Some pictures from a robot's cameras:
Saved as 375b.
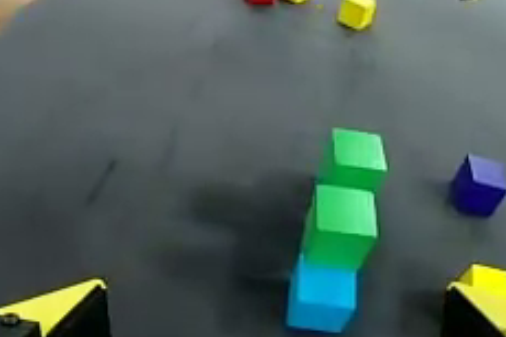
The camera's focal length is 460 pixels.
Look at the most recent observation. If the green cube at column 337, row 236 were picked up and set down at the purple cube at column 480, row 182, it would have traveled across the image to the right.
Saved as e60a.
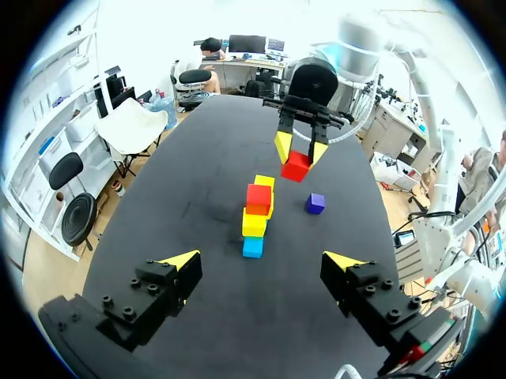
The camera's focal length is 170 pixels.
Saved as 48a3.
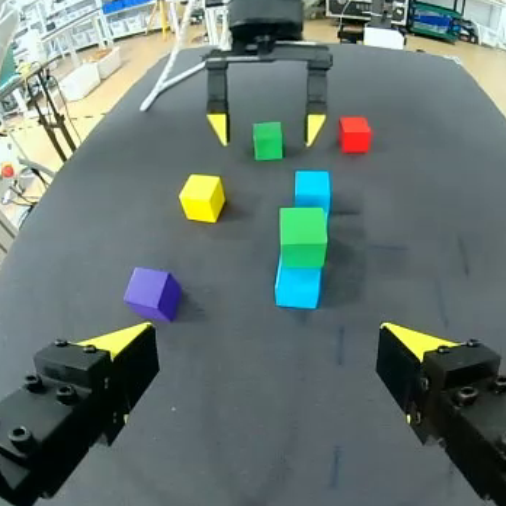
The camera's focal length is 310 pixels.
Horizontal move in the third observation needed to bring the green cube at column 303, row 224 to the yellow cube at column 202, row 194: left.
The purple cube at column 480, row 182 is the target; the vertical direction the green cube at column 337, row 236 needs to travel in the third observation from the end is up.
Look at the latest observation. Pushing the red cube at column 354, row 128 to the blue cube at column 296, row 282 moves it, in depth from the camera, closer
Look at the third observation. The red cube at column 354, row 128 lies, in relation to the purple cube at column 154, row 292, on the right side of it in the image.
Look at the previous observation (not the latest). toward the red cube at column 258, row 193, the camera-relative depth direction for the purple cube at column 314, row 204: closer
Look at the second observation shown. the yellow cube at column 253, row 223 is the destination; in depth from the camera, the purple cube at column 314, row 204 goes closer
